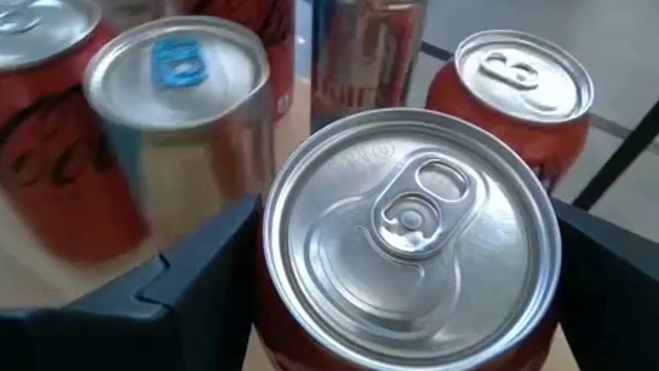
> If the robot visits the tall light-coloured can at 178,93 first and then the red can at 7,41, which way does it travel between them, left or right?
left
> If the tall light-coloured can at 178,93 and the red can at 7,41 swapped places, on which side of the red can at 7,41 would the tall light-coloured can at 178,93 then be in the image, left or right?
left
